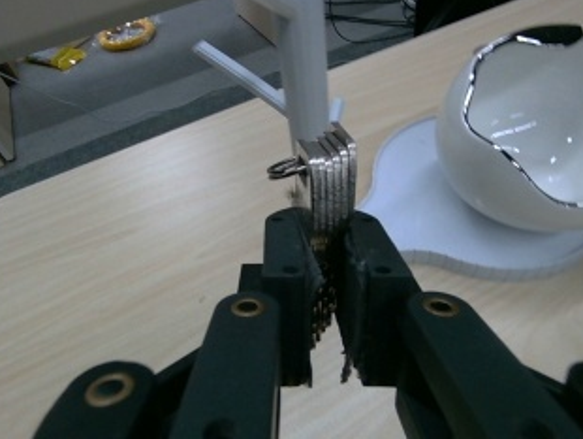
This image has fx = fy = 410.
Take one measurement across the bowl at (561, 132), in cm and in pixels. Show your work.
Real span ≈ 12.1 cm
Opposite edges: (560, 25), (560, 228)
Apparent span = 228 - 25 = 203 px
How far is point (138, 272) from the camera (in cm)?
30.7
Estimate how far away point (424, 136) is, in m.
0.351
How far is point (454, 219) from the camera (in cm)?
29.2
